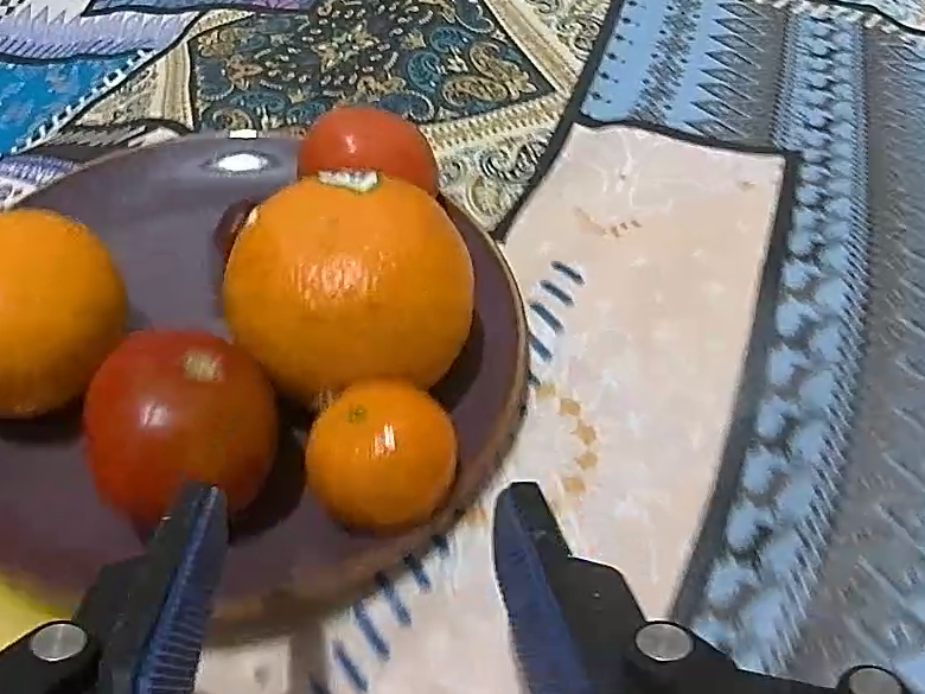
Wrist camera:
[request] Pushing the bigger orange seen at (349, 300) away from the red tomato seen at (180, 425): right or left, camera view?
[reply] Right
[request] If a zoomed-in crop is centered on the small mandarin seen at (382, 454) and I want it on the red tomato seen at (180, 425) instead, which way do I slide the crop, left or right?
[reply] Left
